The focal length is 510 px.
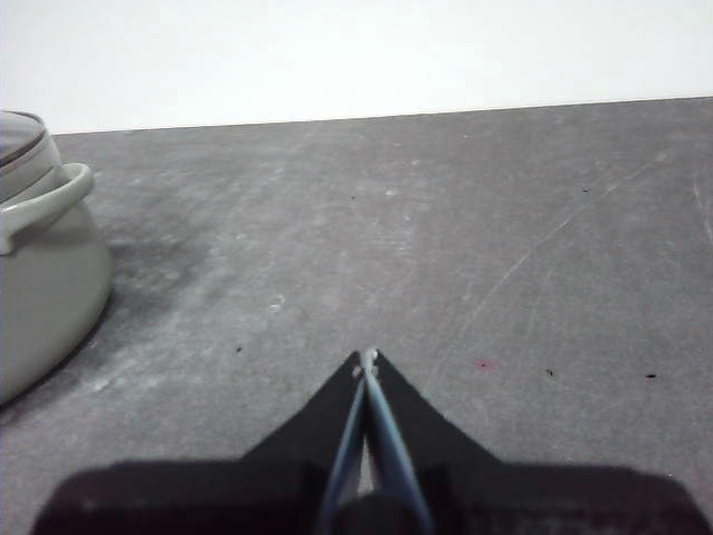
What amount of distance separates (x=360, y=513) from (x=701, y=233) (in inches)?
16.03

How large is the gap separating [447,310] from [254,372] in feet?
0.440

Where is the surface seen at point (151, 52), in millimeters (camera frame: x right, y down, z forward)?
(-311, -328, 780)

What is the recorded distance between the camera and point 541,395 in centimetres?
27.6

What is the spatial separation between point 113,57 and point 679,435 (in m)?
0.868

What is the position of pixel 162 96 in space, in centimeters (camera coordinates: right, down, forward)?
(-30.8, -27.3, 81.6)

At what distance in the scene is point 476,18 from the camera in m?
0.668

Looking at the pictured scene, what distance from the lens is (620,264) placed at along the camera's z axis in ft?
1.204

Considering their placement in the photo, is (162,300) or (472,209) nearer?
(162,300)

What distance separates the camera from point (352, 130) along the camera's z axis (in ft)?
2.374

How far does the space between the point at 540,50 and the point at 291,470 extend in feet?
2.417

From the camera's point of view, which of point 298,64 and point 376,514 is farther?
point 298,64

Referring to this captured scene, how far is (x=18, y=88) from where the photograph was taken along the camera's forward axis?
856mm

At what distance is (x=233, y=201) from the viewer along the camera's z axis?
0.556 m

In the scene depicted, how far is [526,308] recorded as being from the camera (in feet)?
1.112

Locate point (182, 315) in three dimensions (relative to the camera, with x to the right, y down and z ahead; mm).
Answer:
(-130, 36, 382)

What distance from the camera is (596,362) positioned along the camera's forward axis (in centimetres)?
29.0

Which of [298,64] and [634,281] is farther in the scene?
[298,64]

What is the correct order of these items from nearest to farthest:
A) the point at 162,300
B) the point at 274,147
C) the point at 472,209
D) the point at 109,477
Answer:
the point at 109,477, the point at 162,300, the point at 472,209, the point at 274,147

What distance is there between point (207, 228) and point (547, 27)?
505mm

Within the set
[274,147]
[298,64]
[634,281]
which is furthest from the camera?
[298,64]

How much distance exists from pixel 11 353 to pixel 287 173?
371 millimetres

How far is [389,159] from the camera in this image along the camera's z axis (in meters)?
0.608
